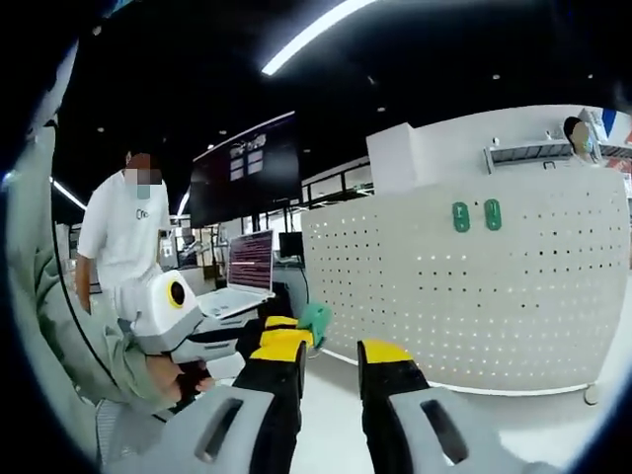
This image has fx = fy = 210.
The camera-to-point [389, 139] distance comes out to 104.0 inches.
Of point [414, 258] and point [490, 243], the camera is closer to point [490, 243].
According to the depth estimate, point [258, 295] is 28.7 inches from the camera.
